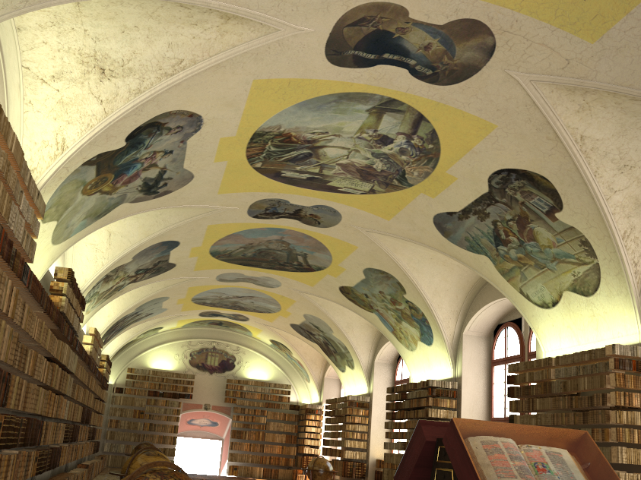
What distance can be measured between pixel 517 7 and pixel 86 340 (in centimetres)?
1657

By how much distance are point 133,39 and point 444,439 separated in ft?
22.3

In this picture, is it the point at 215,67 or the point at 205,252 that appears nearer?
the point at 215,67

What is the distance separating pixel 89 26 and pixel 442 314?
1345 cm

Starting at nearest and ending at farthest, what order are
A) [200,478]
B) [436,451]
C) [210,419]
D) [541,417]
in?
[436,451] → [541,417] → [200,478] → [210,419]

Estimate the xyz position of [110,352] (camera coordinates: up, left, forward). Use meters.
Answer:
(-5.46, 10.17, 32.08)

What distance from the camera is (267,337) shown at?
34.7 m

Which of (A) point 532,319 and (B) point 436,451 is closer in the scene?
(B) point 436,451

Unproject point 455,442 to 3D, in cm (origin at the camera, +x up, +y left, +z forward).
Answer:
(-163, -108, 539)

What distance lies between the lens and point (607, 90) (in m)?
9.99

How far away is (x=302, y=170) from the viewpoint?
14.8 m

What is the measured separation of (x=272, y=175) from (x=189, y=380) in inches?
843

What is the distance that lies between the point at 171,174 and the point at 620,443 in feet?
32.8

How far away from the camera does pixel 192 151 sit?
12.9 metres

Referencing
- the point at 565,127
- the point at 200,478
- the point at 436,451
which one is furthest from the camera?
the point at 200,478

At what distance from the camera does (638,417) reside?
1149 centimetres

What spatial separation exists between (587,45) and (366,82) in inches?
133

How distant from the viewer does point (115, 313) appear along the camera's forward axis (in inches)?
973

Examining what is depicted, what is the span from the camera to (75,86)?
32.0 feet

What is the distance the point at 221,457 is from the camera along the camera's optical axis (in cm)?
3644

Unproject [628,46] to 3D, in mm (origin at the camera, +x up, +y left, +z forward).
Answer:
(2533, -4038, 9153)

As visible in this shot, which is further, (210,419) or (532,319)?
(210,419)

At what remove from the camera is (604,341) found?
43.9 ft
